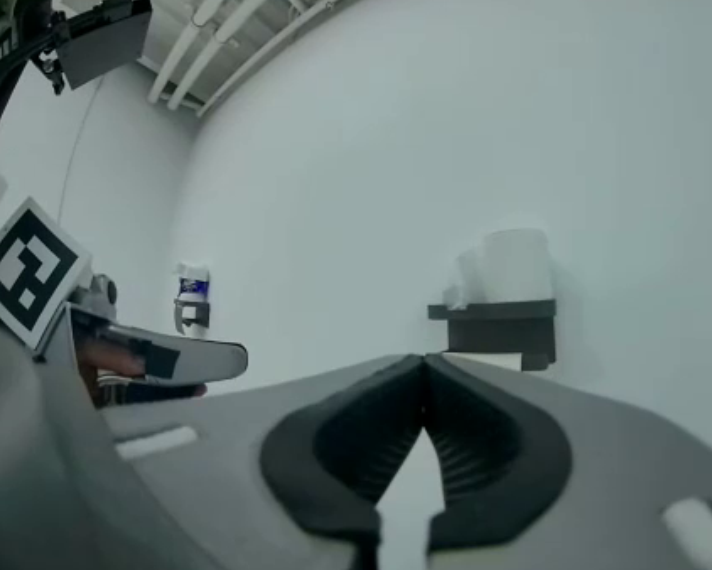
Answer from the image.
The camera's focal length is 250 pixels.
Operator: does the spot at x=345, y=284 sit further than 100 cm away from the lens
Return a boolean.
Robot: false
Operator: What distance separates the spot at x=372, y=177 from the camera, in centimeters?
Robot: approx. 51.6 cm
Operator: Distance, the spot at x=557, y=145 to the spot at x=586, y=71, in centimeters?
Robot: approx. 17.1 cm
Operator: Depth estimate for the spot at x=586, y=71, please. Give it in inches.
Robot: approx. 8.5 in
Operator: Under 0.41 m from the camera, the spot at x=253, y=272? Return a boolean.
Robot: false
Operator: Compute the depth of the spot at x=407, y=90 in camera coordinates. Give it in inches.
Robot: approx. 18.7 in
